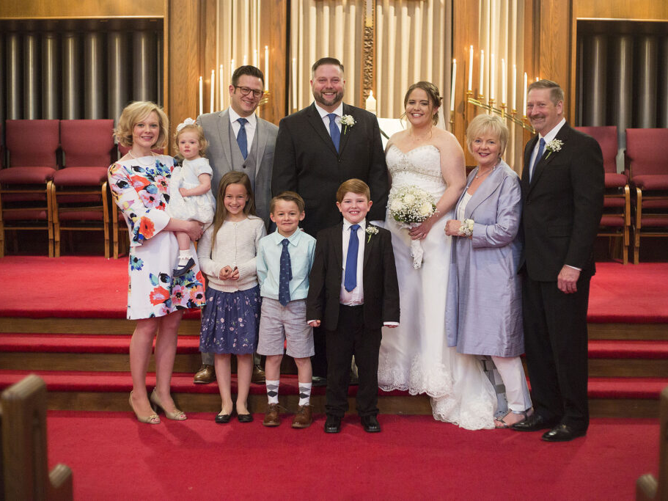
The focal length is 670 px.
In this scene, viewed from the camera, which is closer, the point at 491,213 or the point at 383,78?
the point at 491,213

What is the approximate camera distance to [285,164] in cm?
353

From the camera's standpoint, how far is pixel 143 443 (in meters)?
3.15

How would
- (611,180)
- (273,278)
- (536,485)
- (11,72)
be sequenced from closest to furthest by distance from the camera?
(536,485) < (273,278) < (611,180) < (11,72)

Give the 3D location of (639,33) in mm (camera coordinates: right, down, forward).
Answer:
(3391, -2407, 7400)

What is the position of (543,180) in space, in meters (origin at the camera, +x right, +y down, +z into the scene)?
(0.99, -0.33, 3.17)

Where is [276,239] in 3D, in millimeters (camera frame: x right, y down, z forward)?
(-290, -55, 3366)

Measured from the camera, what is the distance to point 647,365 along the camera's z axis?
151 inches

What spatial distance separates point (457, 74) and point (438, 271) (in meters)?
4.10

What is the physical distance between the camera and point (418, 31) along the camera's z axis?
7.09 metres

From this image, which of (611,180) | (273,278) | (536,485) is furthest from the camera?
(611,180)

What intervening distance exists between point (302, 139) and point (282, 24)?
398 centimetres

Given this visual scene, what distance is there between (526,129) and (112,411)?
198 inches

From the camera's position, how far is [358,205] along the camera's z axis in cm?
327

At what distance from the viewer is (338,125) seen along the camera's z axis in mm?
3564

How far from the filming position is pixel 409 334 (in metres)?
3.57

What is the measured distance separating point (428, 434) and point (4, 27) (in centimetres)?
689

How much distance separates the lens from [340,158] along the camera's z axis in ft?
11.6

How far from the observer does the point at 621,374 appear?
3841mm

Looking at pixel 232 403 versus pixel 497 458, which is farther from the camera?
pixel 232 403

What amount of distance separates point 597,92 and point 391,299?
5.42 meters

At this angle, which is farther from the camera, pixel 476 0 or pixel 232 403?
pixel 476 0

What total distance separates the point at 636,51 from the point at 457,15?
2.16 m
